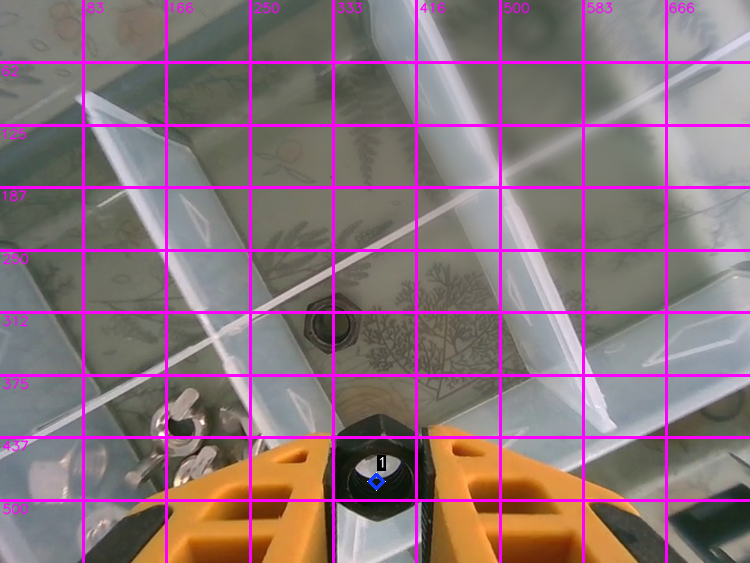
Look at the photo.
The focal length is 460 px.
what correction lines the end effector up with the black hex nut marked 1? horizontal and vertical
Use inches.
0.0 inches left / 0.3 inches down
